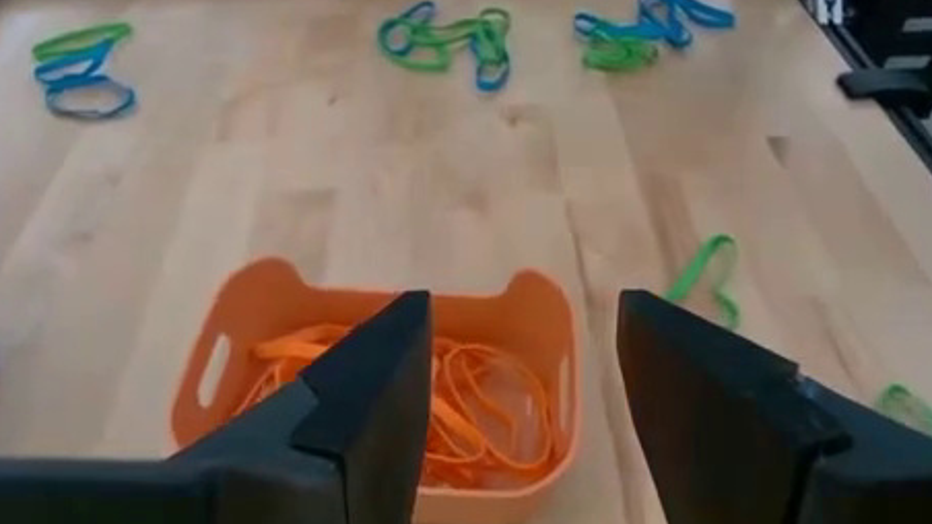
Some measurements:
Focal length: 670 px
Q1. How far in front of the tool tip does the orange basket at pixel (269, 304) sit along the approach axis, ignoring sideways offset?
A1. 182 mm.

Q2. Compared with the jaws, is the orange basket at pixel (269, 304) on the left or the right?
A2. Left.

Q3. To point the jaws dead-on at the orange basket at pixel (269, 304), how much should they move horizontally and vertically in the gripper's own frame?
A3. Left: 103 mm, down: 91 mm.

